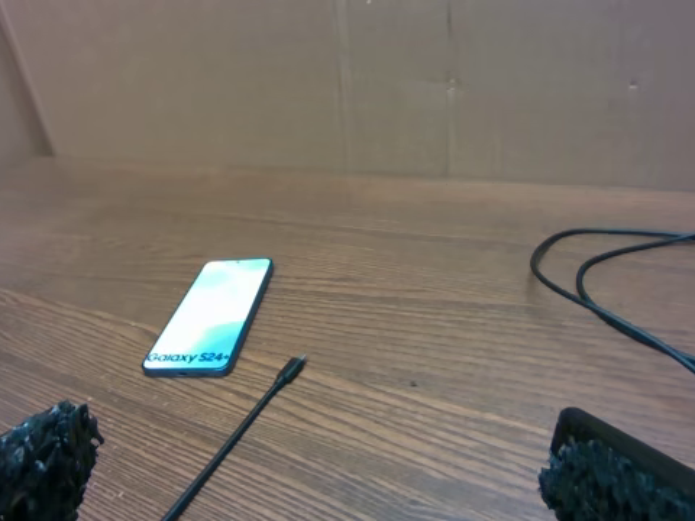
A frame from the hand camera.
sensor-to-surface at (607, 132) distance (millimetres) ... 530
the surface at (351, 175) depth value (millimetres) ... 678
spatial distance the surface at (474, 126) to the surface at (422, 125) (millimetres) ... 66
